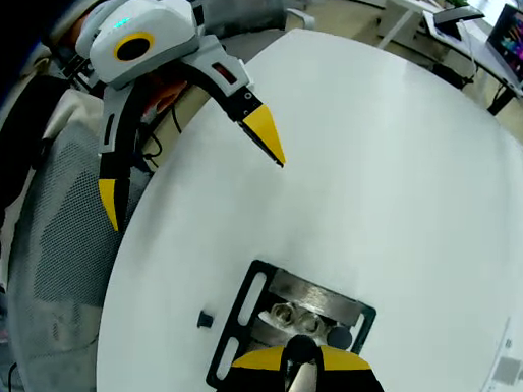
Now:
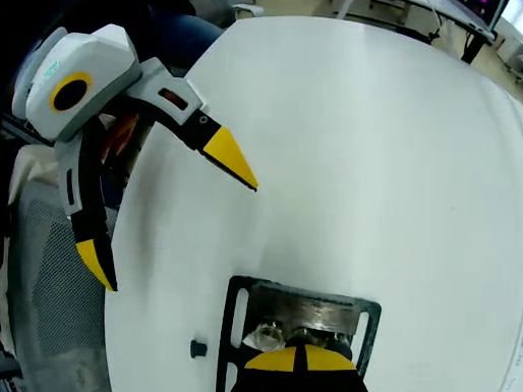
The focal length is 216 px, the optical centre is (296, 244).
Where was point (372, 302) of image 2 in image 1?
[369, 307]
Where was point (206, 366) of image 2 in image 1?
[208, 336]
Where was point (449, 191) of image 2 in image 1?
[450, 225]
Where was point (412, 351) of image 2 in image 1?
[395, 357]
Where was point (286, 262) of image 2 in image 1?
[303, 256]
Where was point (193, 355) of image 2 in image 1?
[199, 325]
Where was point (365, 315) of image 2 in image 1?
[362, 316]
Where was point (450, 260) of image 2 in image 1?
[440, 283]
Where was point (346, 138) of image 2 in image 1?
[372, 162]
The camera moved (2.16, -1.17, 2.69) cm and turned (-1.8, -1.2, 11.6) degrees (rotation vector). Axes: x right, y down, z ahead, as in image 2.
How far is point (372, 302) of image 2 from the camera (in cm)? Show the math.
Same point in image 1: (369, 307)
Lens distortion: too large to triangulate
Depth by eye ~ 17.1 cm
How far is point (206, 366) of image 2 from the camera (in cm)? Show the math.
Same point in image 1: (208, 336)
Lens distortion: too large to triangulate
Depth by eye ~ 17.5 cm
